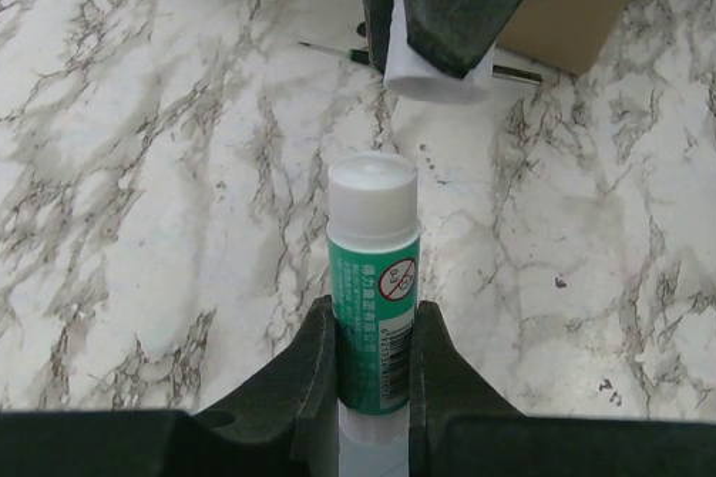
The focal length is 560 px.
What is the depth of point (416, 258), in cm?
11.8
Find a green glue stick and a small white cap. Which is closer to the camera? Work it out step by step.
Green glue stick: at (372, 191), depth ≈ 10.3 cm
Small white cap: at (379, 430), depth ≈ 13.4 cm
Comparison: 10.3 < 13.4
Closer: green glue stick
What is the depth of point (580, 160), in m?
0.464
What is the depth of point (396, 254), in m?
0.111
